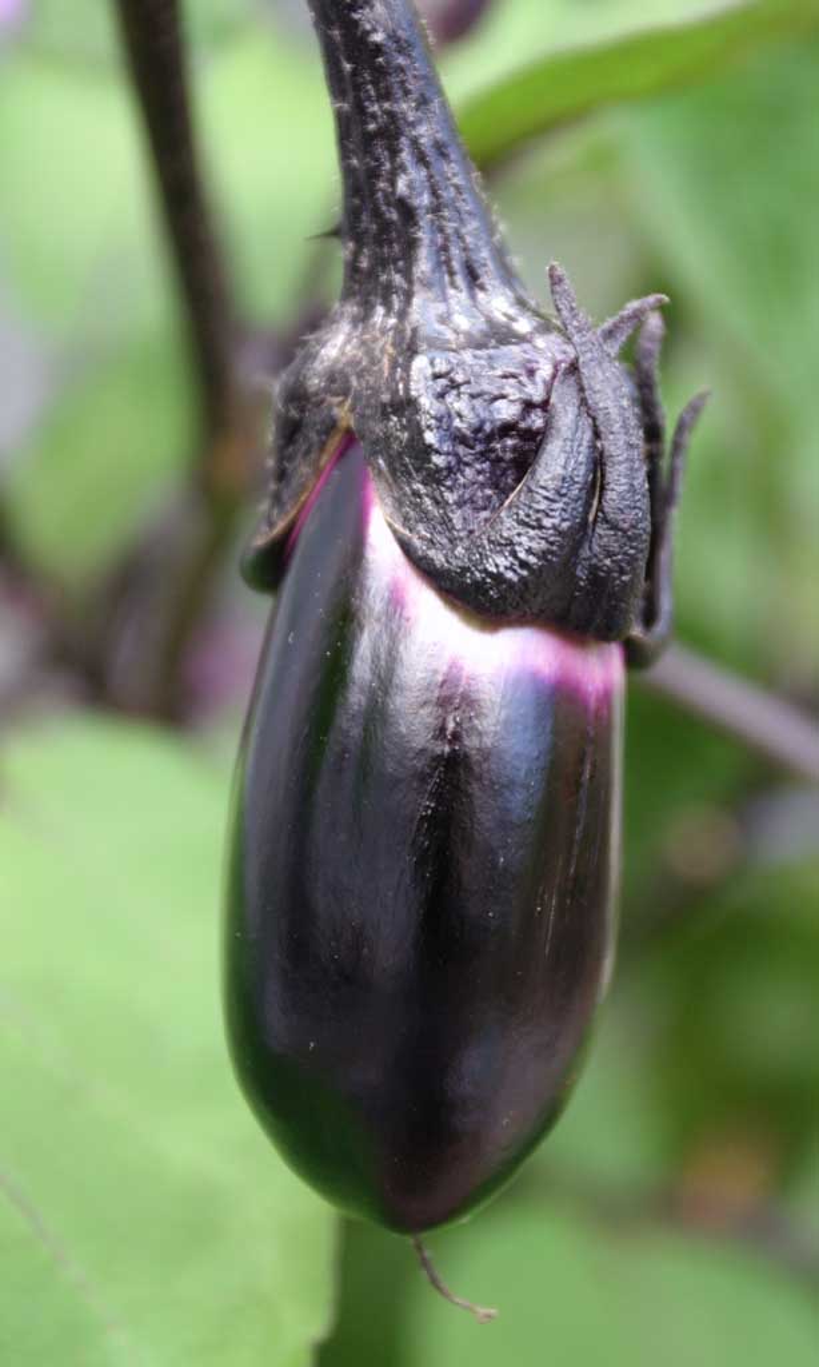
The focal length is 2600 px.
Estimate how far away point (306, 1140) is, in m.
0.270
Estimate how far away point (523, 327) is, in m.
0.280
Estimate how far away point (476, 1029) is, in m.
0.264
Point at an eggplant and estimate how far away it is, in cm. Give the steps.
Location: (418, 873)
Opposite edges: (358, 447), (418, 1230)
Size in the image = √((418 - 358)² + (1230 - 447)²) = 785 px
Physical size ≈ 8.0 cm
Depth = focal length · physical size / size in the image = 2600 · 8.0 / 785 = 26.5 cm
